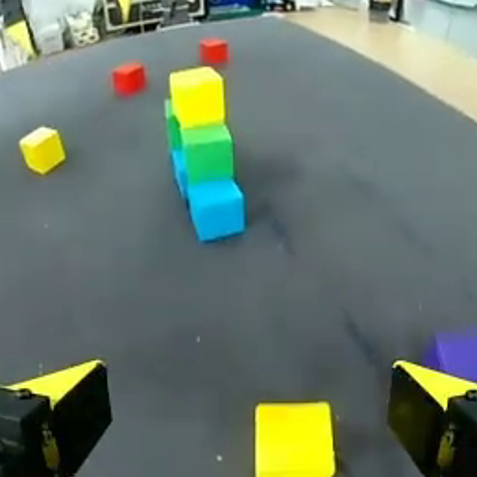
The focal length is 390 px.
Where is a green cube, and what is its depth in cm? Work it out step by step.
Pixel: (207, 146)
Opposite edges: (205, 125), (212, 180)
Apparent span = sqrt((212 - 205)^2 + (180 - 125)^2) = 55 px
Real span ≈ 3.6 cm
Distance from the camera = focal length * real span / apparent span = 390 * 3.6 / 55 = 25.5 cm
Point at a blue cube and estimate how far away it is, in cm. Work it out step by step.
Pixel: (217, 202)
Opposite edges: (213, 182), (221, 237)
Apparent span = sqrt((221 - 213)^2 + (237 - 182)^2) = 56 px
Real span ≈ 3.6 cm
Distance from the camera = focal length * real span / apparent span = 390 * 3.6 / 56 = 25.1 cm
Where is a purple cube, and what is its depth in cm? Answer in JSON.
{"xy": [463, 354], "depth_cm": 15.7}
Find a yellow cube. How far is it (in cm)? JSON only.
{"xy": [294, 433], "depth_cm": 13.5}
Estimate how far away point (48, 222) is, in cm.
27.0
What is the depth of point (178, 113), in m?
0.250
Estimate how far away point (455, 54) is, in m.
3.076
